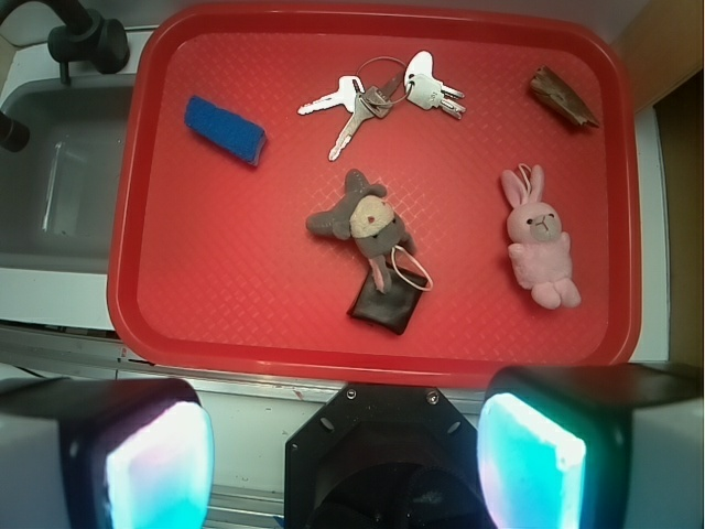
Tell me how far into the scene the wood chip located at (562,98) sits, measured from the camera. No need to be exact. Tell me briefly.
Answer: Estimated at 26cm.
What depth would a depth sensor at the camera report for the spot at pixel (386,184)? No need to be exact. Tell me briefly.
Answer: Close to 27cm.
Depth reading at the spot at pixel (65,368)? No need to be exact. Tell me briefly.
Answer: About 28cm from the camera.
